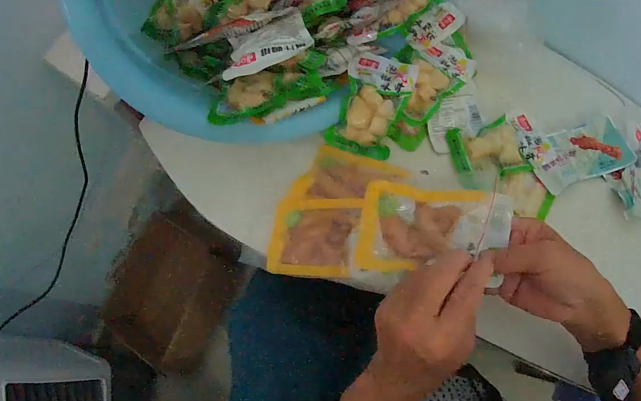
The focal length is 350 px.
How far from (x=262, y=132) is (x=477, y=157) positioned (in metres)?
0.246

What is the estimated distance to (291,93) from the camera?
340 millimetres

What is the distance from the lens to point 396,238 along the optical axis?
0.983 feet

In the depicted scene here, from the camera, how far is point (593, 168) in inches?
13.30

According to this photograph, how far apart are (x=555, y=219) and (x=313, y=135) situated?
0.298 meters

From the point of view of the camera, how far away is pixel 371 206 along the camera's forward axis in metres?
0.322

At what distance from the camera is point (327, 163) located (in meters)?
0.389

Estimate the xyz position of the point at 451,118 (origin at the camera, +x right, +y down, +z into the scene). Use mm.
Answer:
(155, -101, 391)

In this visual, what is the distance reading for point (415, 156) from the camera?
39.4 cm

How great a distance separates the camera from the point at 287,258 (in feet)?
1.158

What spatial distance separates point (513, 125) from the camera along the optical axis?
1.224ft

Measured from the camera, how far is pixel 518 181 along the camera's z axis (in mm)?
356

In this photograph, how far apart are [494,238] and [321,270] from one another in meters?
0.167

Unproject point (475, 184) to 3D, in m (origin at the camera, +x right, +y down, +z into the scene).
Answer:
(0.172, -0.019, 0.361)

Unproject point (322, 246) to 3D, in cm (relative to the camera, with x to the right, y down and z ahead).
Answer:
(0.2, 4.5, 34.4)

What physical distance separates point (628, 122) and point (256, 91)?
507 millimetres
